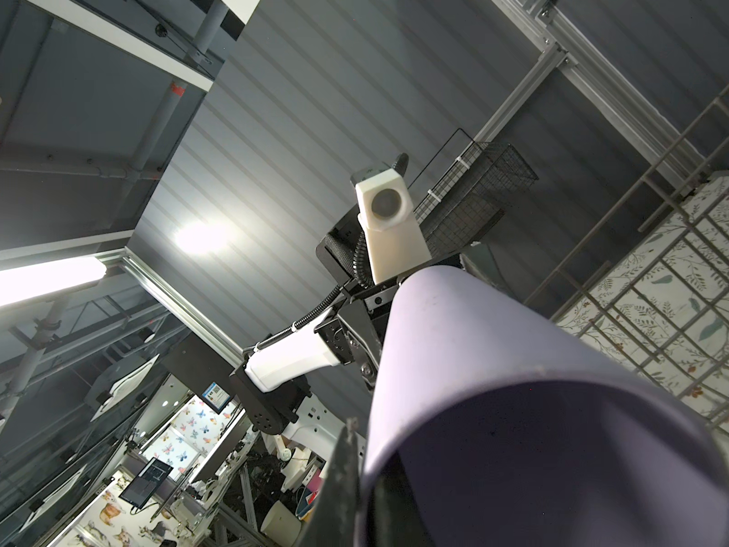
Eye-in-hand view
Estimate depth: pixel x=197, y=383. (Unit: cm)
92.3

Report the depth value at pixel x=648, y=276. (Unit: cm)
54.3

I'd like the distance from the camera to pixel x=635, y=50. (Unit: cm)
52.0

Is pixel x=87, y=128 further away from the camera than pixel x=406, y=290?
yes

